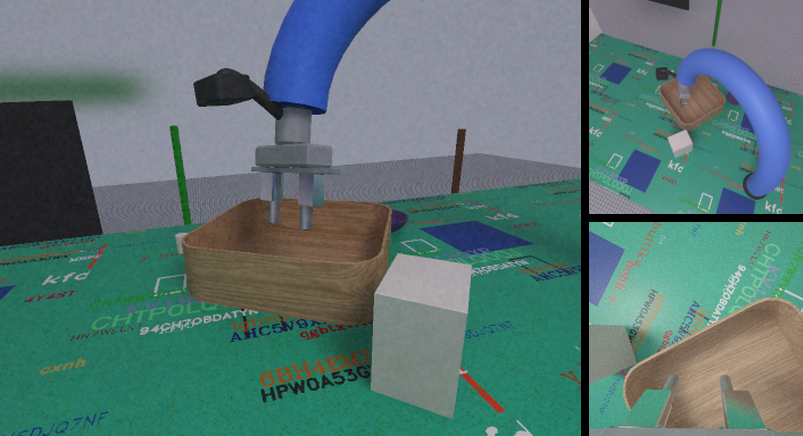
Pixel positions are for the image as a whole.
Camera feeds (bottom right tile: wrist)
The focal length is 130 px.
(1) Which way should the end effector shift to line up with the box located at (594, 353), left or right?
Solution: left
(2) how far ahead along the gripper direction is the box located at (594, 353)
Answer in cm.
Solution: 3.4
